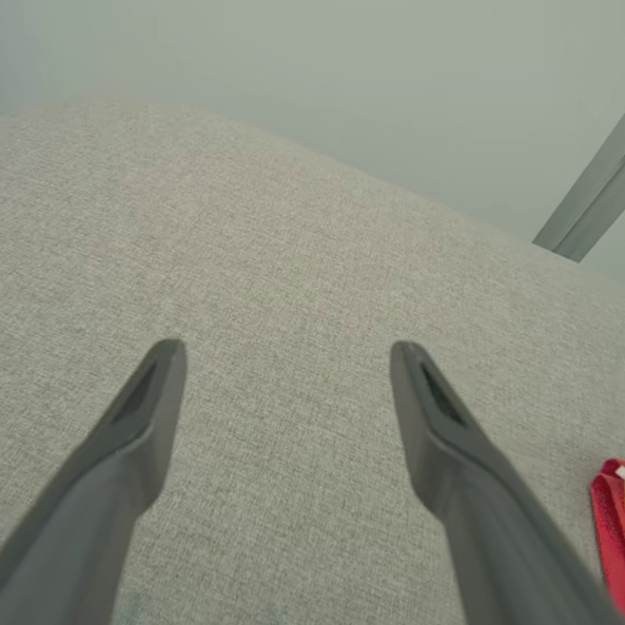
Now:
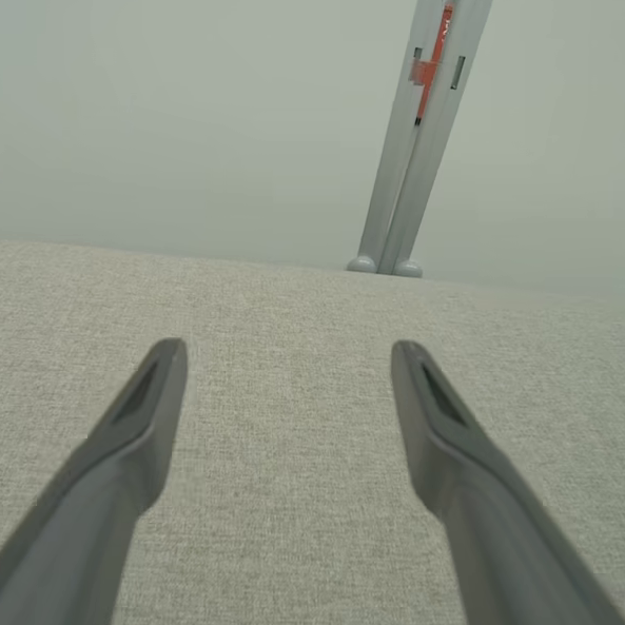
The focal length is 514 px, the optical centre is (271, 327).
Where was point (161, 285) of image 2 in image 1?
[406, 205]
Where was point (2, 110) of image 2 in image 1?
[270, 19]
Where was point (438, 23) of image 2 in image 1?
out of view
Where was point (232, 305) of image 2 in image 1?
[463, 239]
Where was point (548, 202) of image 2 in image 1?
out of view
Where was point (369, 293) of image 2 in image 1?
[575, 270]
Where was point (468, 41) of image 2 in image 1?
out of view
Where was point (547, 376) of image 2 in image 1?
out of view
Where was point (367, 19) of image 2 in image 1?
out of view
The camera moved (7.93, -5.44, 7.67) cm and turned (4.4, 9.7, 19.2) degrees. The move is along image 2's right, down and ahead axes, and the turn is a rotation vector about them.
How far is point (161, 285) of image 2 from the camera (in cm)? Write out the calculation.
In image 1: (406, 205)
Lens distortion: small
Corrected for the turn = (406, 205) rotated by (-4.4, -9.7, -19.2) degrees = (277, 226)
Disparity in x = 277 - 161 = 116 px
Pixels from centre = 277 - 271 = 6 px
Depth = (focal length * move right - pixels from centre * move ahead) / disparity = (514 * 7.93 - 6 * 7.67) / 116 = (4076.02 - 46.02) / 116 = 4030 / 116 = 34.7 cm
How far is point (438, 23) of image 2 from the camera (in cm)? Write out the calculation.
In image 1: out of view, so can't triangulate
Estimated depth ≈ 55.9 cm
